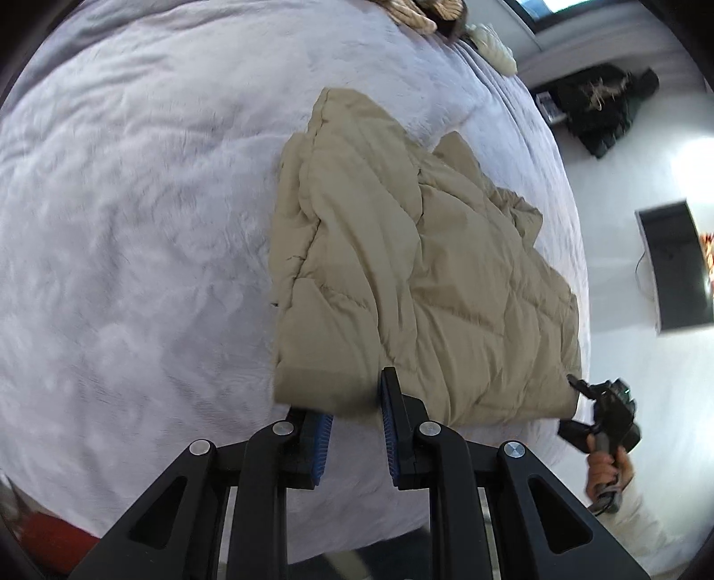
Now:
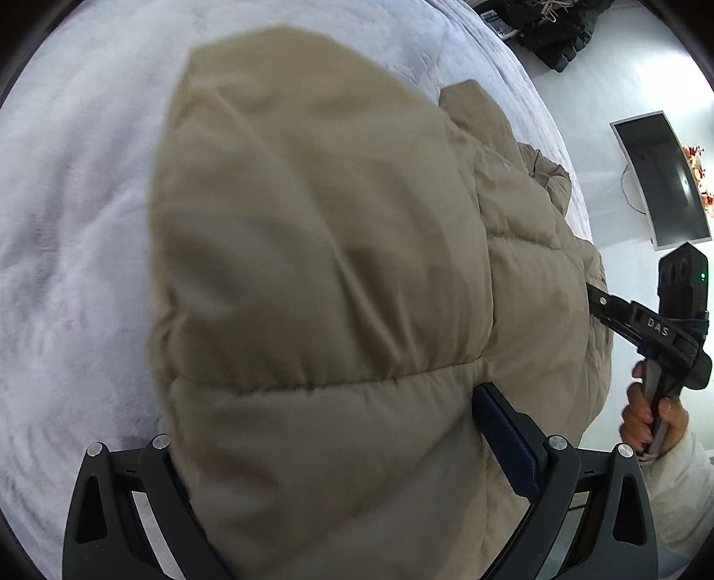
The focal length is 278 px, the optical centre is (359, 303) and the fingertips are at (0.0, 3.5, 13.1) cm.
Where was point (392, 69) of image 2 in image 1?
[416, 123]
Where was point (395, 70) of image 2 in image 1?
[418, 123]
